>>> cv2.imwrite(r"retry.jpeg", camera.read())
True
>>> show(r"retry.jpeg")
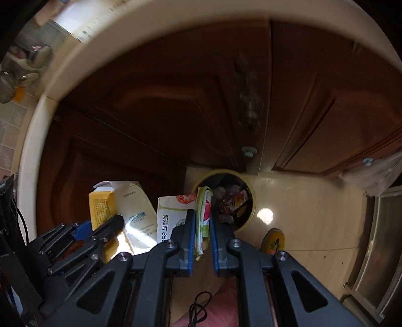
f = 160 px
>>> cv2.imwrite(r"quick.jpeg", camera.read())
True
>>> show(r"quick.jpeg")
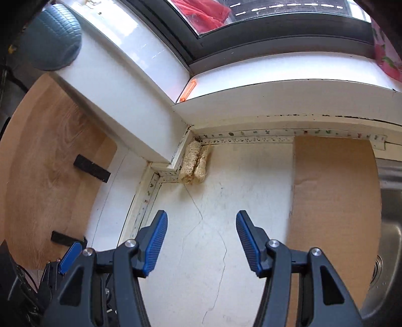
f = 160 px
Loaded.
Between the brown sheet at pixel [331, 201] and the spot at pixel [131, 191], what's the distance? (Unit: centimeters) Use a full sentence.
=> The real-world distance between the brown sheet at pixel [331, 201] and the spot at pixel [131, 191] is approximately 40.0 cm.
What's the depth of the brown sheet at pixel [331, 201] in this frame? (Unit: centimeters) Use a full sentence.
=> The distance between the camera and the brown sheet at pixel [331, 201] comes out to 15.9 cm.
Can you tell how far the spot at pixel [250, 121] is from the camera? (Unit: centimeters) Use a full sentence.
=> In camera coordinates, the spot at pixel [250, 121] has a depth of 26.6 cm.
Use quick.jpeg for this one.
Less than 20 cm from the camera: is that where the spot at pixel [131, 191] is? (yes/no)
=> no
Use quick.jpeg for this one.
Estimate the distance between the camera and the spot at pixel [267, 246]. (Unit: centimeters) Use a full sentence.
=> The camera is separated from the spot at pixel [267, 246] by 7.4 cm.
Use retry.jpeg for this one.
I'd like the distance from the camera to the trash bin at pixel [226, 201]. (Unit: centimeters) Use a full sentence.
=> The distance from the camera to the trash bin at pixel [226, 201] is 67.3 cm.
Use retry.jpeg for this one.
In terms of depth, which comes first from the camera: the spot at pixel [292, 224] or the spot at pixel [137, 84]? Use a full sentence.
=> Checking the spot at pixel [292, 224] against the spot at pixel [137, 84], the one with less depth is the spot at pixel [137, 84].
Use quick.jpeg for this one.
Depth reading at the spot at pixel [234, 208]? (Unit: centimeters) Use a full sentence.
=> The range from the camera to the spot at pixel [234, 208] is 25.0 cm.
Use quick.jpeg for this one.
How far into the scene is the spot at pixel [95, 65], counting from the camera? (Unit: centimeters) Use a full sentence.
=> Along the camera's viewing axis, the spot at pixel [95, 65] is 16.6 cm out.
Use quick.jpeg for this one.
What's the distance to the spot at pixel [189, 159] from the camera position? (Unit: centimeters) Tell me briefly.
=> The depth of the spot at pixel [189, 159] is 30.0 cm.
